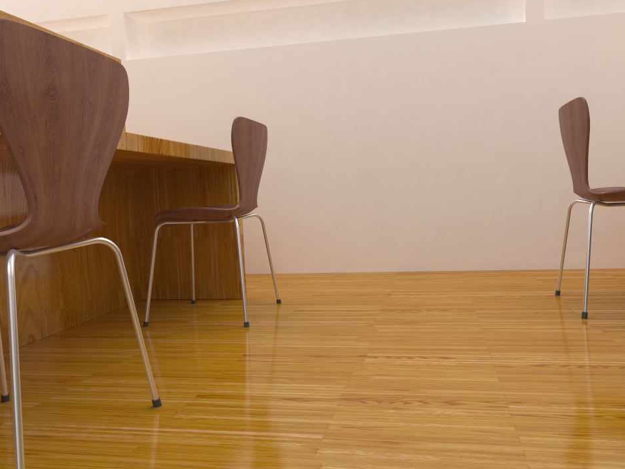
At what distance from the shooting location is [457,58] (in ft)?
9.57

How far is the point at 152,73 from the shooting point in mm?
3248

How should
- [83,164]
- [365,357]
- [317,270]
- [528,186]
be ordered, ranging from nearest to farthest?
[83,164] → [365,357] → [528,186] → [317,270]

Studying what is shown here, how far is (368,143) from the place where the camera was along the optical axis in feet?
9.97

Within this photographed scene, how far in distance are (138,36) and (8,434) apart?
2811 millimetres

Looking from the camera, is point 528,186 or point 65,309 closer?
point 65,309

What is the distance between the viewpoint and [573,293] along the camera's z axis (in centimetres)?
225

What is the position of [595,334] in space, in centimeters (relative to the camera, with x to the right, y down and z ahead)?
(79, 28, 163)

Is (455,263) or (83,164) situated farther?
(455,263)

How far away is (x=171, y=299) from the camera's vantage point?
250 cm

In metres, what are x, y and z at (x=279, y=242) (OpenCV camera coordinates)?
(-0.18, 0.04, 3.18)

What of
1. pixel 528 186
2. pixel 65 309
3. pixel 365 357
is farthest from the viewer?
pixel 528 186

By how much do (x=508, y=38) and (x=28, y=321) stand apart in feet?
8.00

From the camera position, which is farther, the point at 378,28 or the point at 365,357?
the point at 378,28

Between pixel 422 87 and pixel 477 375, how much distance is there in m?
1.96

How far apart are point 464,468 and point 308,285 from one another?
185cm

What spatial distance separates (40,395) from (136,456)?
0.46 meters

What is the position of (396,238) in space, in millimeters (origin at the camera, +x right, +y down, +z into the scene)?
(435, 22, 3045)

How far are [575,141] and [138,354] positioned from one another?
1511 mm

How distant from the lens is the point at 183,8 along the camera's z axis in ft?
10.6

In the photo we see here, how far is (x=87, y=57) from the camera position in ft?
3.24

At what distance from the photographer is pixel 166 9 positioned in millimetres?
3237

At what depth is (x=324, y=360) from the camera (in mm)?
1497
